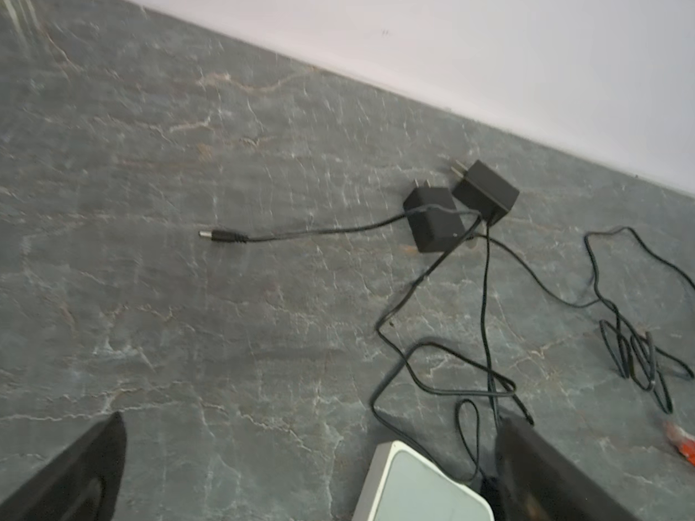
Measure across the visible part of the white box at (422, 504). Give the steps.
Physical span ~ 7.7 cm
Edge pixels: (357, 504), (489, 504)
Span in pixels = 489 - 357 = 132 px
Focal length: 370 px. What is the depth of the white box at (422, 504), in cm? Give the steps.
Distance = focal length * physical span / span in pixels = 370 * 7.7 / 132 = 21.6 cm
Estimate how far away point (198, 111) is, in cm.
33.8
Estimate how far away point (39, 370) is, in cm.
21.3
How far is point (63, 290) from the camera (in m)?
0.236
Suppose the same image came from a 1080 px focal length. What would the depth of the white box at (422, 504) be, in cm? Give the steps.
Distance = focal length * physical span / span in pixels = 1080 * 7.7 / 132 = 63.0 cm
